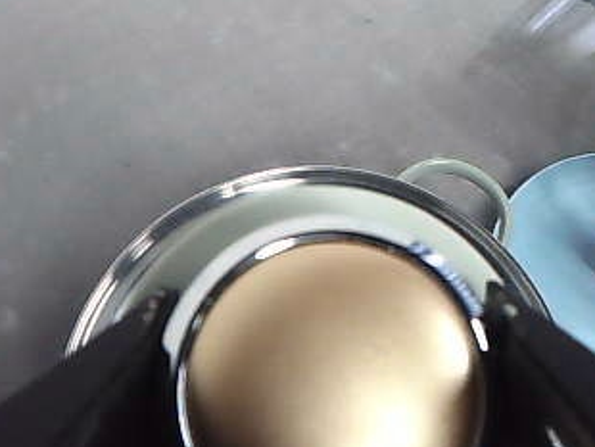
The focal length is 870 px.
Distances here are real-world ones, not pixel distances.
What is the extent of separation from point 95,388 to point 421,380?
0.04 m

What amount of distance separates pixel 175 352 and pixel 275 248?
19 millimetres

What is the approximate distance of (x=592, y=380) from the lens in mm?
99

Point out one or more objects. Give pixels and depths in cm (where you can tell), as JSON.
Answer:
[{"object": "plate", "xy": [565, 233], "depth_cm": 58.7}, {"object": "glass lid", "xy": [87, 60]}, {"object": "steamer handle", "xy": [453, 183], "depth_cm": 60.3}]

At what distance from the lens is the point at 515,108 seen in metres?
0.62

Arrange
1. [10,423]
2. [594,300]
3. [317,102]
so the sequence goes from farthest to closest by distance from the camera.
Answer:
[317,102] → [594,300] → [10,423]

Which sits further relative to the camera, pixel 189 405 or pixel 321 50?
pixel 321 50

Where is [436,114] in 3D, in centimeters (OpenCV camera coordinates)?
(10.0, -7.8, 61.7)

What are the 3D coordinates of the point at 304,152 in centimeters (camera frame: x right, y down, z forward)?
(0.5, -5.0, 60.6)

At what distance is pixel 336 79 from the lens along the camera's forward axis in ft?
2.03

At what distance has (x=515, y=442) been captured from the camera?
109 millimetres

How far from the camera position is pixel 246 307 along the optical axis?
0.11 m

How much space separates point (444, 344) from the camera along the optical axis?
0.350 feet

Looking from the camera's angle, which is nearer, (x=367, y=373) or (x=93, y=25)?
(x=367, y=373)

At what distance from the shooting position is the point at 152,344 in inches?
4.45

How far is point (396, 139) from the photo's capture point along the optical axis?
24.09 inches

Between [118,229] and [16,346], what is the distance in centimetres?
9.3
